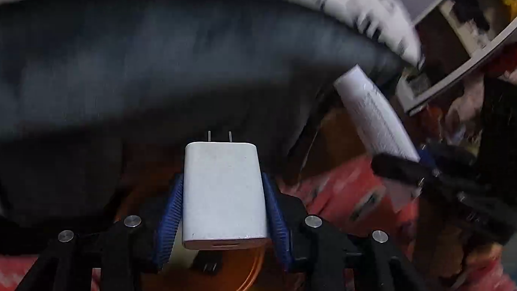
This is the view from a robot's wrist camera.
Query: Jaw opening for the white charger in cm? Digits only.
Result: 3.7
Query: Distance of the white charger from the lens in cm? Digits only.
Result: 10.2
